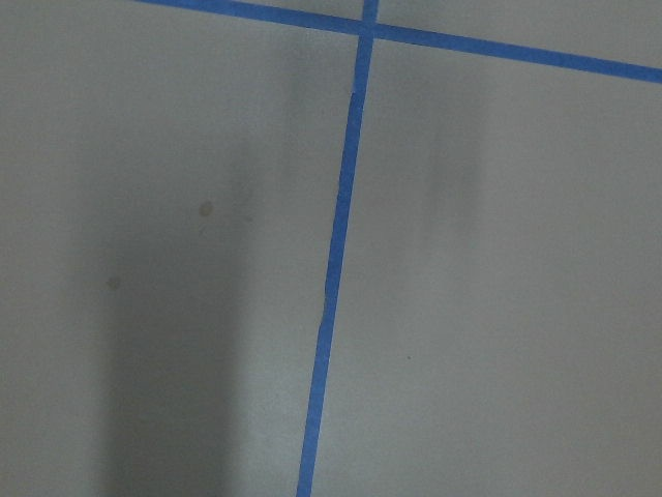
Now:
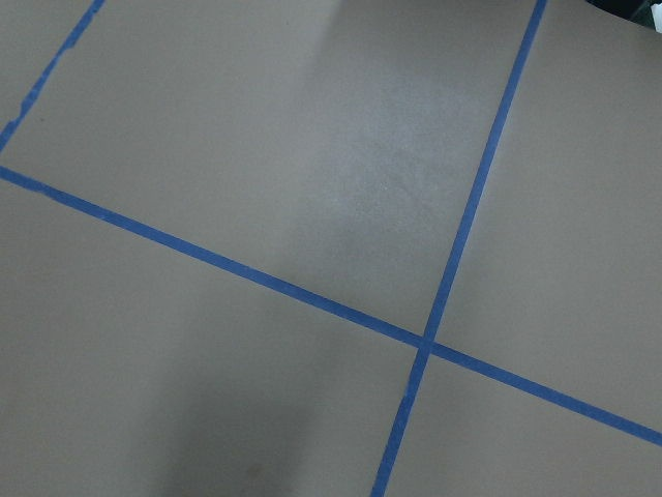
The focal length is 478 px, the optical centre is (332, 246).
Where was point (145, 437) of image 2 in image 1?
[77, 204]
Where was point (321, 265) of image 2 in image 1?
out of view
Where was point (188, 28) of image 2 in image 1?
out of view
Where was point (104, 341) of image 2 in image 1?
out of view
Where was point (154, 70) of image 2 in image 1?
out of view
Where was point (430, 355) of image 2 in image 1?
[375, 40]
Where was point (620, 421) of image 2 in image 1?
[604, 65]
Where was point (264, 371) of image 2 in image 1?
[185, 103]
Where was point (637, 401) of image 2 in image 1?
[623, 37]
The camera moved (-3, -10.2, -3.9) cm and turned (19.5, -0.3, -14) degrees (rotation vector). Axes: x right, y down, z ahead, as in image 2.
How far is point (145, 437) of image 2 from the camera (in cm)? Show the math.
Same point in image 1: (77, 204)
Lens distortion: small
With the camera's turn undone = (77, 204) rotated by (-19.5, 0.3, 14) degrees = (76, 306)
Parallax in y = 306 − 437 = -131 px
Pixels from centre = 306 − 246 = 60 px
Depth = (focal length × move down − pixels from centre × move ahead) / parallax = (478 × (-10.2) − 60 × (-3.9)) / (-131) = (-4875.6 − (-234)) / (-131) = -4641.6 / (-131) = 35.4 cm
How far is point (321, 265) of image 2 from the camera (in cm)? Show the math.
Same point in image 1: out of view, so can't triangulate
Depth by eye ≈ 40.2 cm
